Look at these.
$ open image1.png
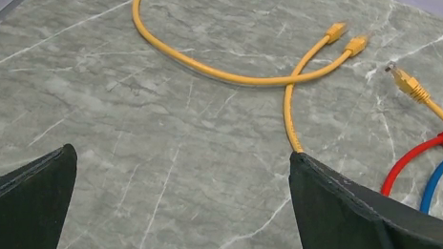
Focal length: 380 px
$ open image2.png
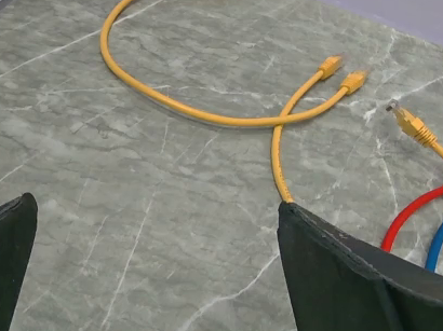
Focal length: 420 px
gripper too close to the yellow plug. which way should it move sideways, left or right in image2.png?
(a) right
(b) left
b
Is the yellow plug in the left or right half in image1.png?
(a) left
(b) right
b
